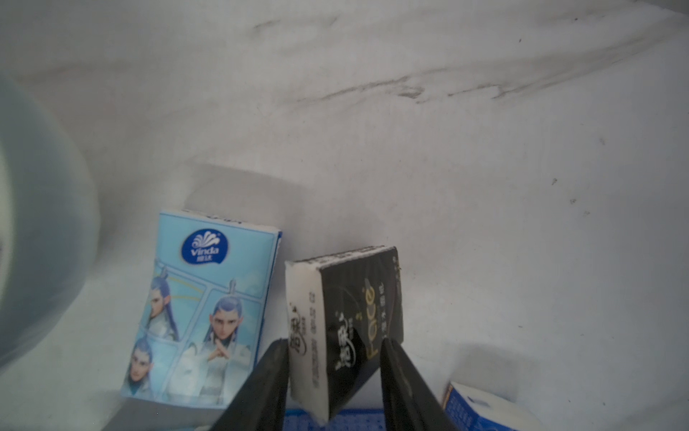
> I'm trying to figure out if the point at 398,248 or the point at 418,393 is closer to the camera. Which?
The point at 418,393.
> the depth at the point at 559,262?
0.154 m.
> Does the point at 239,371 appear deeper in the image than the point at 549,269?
Nope.
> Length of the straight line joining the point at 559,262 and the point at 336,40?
0.189 m.
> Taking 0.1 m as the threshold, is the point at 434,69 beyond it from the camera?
Yep.
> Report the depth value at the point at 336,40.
0.137 m.
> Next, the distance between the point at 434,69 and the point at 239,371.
0.180 m.
